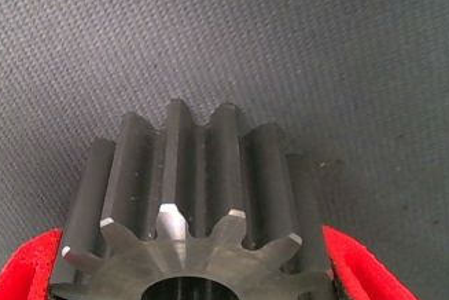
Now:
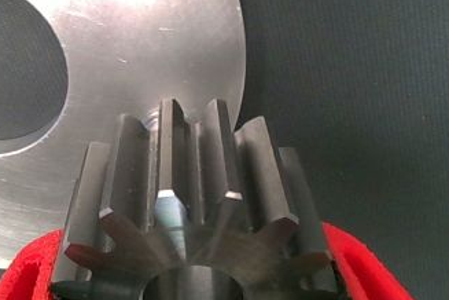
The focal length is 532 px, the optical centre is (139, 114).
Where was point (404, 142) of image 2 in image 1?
out of view
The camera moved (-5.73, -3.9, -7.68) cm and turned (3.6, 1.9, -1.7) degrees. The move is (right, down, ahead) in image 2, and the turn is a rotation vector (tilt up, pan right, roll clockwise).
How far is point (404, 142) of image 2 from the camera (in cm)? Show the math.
Same point in image 1: out of view, so can't triangulate
Depth by eye ≈ 14.7 cm
